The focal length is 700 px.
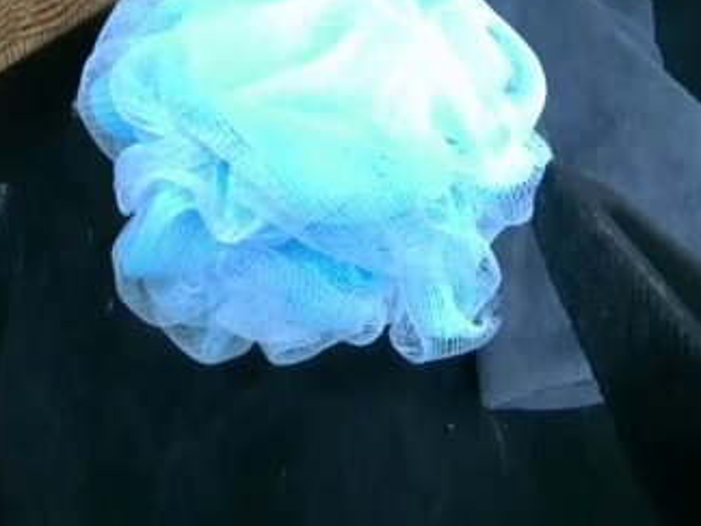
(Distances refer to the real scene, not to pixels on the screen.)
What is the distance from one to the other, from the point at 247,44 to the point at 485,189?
2.85 inches

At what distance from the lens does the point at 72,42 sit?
262 mm

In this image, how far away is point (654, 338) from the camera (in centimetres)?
9.8

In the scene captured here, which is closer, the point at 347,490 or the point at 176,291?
the point at 176,291

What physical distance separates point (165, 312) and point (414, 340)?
0.244 ft

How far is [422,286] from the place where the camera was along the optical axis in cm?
19.5

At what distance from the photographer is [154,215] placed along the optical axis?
0.183 metres

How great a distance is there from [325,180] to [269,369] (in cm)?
10.0

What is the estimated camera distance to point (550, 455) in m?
0.270

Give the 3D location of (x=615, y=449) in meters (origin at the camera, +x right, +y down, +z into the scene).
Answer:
(0.094, 0.067, 0.279)

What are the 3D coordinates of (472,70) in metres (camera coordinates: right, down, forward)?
(0.032, -0.051, 0.192)

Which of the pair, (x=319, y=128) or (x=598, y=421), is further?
(x=598, y=421)

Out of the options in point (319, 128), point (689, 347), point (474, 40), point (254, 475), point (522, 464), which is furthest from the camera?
point (522, 464)

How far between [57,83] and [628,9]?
24.2cm

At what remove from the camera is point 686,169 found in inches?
10.89

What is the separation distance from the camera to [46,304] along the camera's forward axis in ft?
0.762

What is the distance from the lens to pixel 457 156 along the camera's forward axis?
0.187 m

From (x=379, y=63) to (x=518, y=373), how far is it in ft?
0.432

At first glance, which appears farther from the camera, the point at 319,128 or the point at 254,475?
the point at 254,475

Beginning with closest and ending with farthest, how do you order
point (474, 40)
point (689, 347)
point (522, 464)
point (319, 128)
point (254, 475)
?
point (689, 347)
point (319, 128)
point (474, 40)
point (254, 475)
point (522, 464)

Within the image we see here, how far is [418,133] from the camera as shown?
178 millimetres

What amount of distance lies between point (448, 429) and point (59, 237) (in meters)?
0.156

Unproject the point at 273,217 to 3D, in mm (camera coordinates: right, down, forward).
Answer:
(-20, -12, 176)
